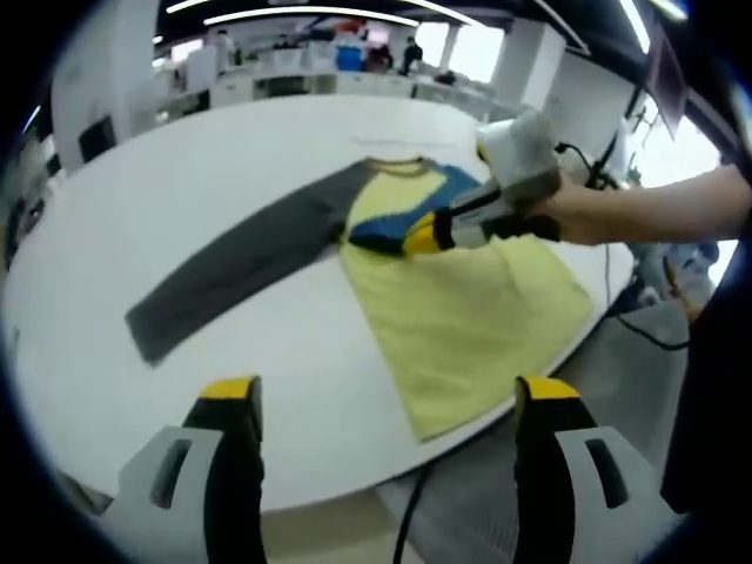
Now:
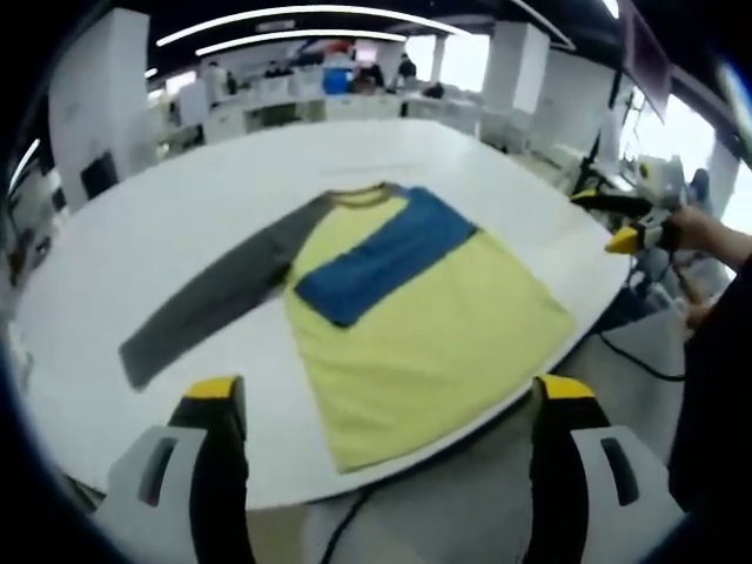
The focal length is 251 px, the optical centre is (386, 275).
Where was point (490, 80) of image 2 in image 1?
[501, 73]
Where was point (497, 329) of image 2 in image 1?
[538, 302]
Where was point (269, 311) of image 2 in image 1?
[323, 271]
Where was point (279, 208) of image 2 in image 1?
[316, 169]
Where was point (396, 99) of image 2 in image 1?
[408, 81]
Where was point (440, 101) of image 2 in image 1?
[450, 88]
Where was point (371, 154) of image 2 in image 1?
[400, 130]
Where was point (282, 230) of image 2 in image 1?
[325, 192]
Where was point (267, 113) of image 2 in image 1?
[272, 85]
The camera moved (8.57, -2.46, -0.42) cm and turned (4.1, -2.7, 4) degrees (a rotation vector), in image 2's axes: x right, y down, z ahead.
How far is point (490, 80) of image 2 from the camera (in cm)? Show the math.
Match in image 1: (501, 73)
Lens distortion: too large to triangulate
Estimated depth ~ 323.2 cm
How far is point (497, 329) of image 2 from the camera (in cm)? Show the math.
Match in image 1: (538, 302)
Lens distortion: too large to triangulate
Estimated depth ~ 28.9 cm
